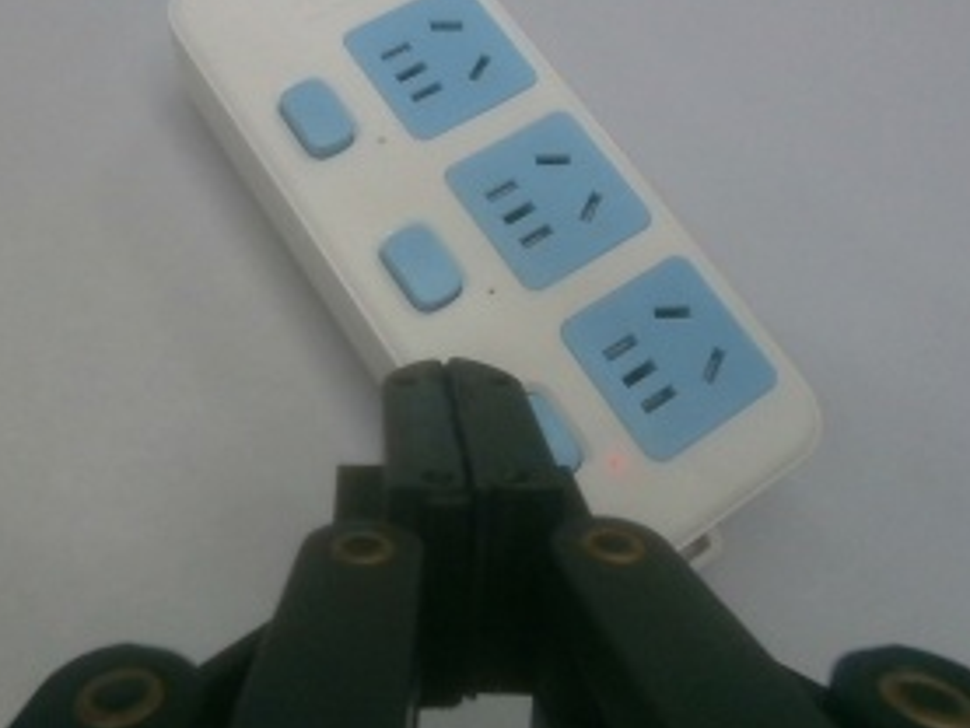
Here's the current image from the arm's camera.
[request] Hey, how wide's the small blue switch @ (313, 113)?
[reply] 13 millimetres
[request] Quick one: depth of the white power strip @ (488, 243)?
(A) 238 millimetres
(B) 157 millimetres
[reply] (B) 157 millimetres
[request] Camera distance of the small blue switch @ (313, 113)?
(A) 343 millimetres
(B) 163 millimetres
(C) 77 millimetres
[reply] (B) 163 millimetres
